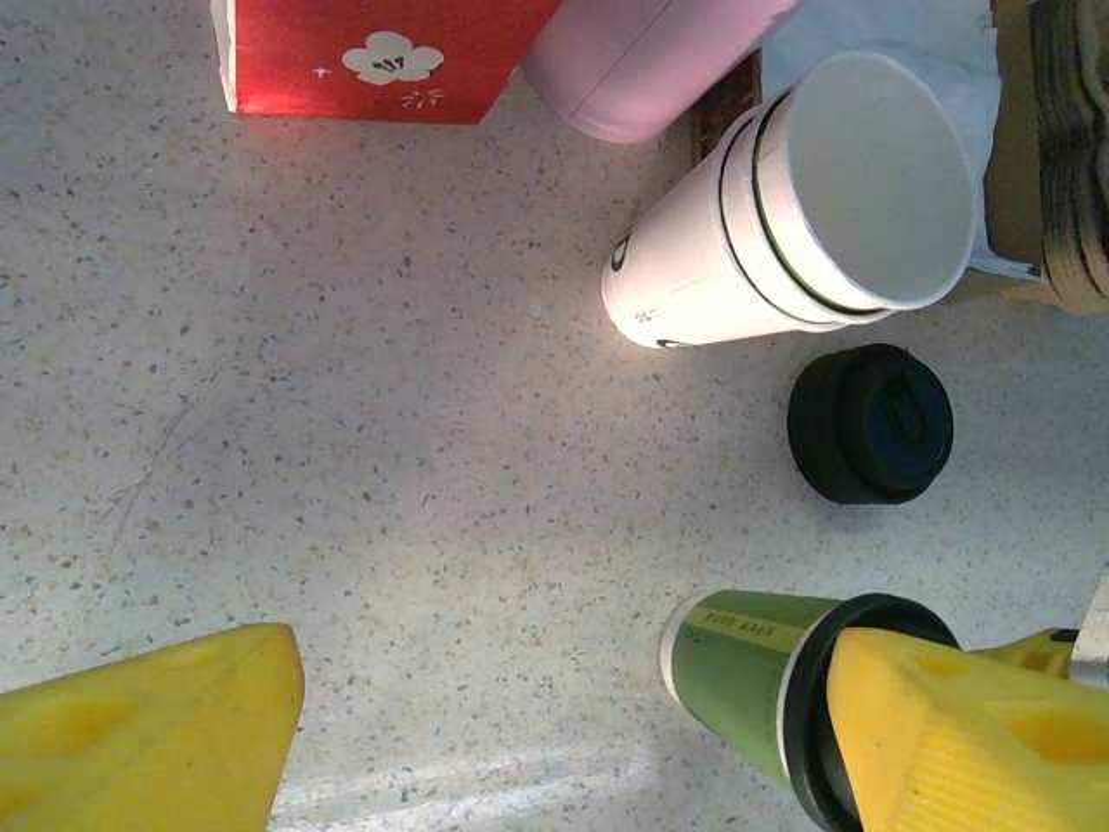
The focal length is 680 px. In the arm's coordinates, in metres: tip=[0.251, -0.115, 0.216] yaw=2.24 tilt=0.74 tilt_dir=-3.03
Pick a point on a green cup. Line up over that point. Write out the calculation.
Green cup: at (745, 657)
Spot straight below the gripper: (348, 559)
Offset right in the picture ~ 0.144 m
Offset up in the picture ~ -0.037 m
Picture right, in the arm's axes = (cos(yaw), sin(yaw)) = (cos(2.24), sin(2.24)) = (-0.620, 0.784)
Picture up, in the arm's axes = (-sin(yaw), cos(yaw)) = (-0.784, -0.620)
Move = offset right * picture right + offset up * picture up = 0.144 * (-0.620, 0.784) + (-0.037) * (-0.784, -0.620) = (-0.060, 0.136) m
Target = tip + move = (0.251, -0.115) + (-0.060, 0.136) = (0.191, 0.021) m
Distance to move = sqrt((-0.060)**2 + 0.136**2) = 0.149 m
Lined up before the move (within 0.02 m)? 0.149 >= 0.02, so no
